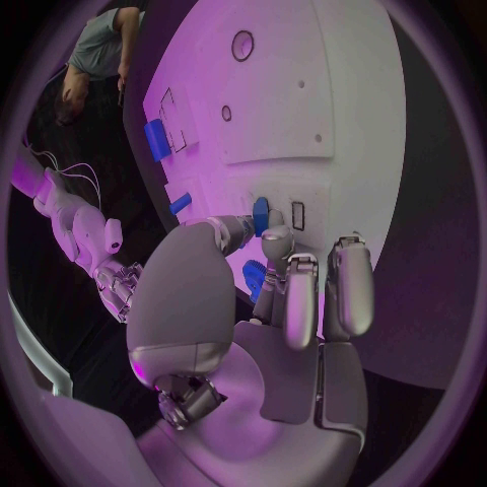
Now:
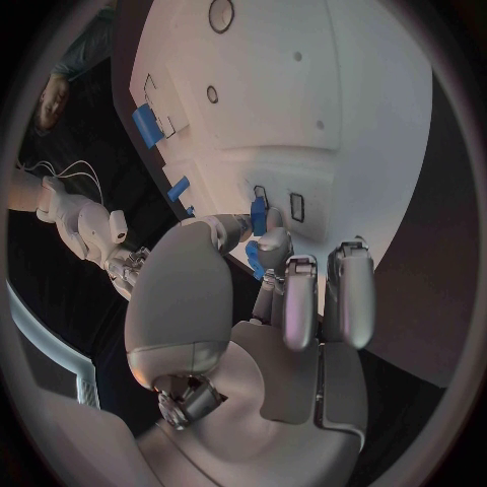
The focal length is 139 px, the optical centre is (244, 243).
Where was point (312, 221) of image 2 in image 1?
[312, 227]
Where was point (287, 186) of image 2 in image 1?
[289, 194]
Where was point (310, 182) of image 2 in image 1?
[310, 188]
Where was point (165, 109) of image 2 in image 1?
[180, 122]
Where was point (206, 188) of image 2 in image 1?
[208, 206]
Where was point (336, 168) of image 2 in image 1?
[331, 175]
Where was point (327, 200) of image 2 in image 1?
[325, 204]
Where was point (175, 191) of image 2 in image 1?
[175, 206]
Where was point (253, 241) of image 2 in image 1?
[251, 261]
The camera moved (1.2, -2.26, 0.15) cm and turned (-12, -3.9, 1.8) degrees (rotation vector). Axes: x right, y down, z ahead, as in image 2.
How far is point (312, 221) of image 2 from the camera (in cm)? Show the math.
In image 1: (312, 227)
Lens distortion: too large to triangulate
Depth by eye ~ 10.5 cm
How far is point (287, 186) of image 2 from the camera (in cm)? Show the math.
In image 1: (289, 194)
Lens distortion: too large to triangulate
Depth by eye ~ 10.1 cm
